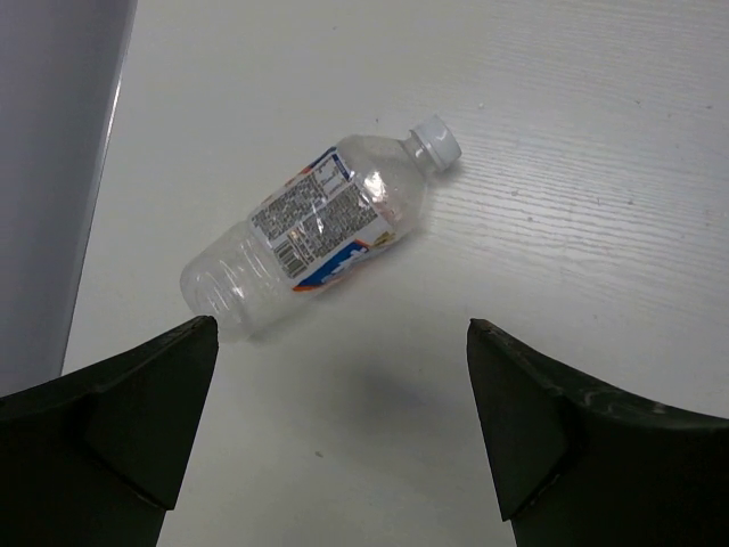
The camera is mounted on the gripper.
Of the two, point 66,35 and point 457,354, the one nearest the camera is point 457,354.
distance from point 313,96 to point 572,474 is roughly twelve inches
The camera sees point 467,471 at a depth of twelve inches.
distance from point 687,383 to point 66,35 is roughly twenty-one inches
